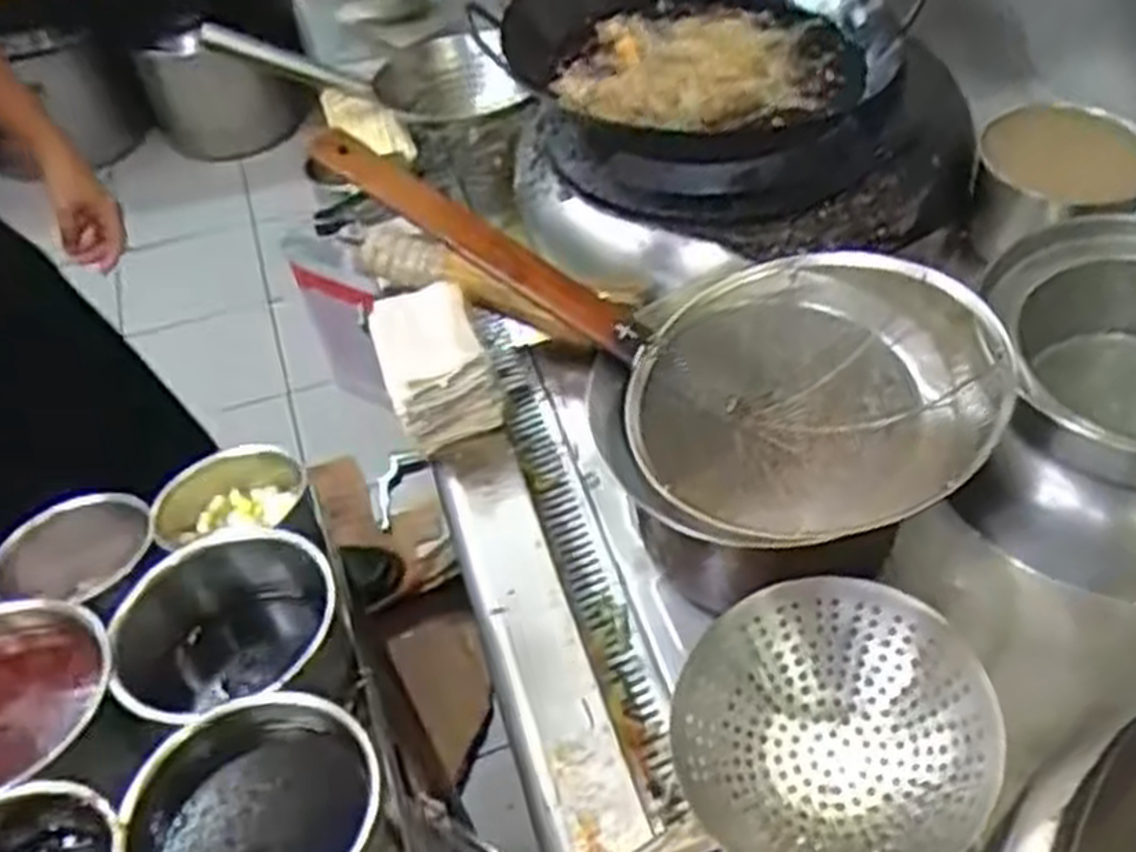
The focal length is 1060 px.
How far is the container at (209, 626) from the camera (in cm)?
79.8
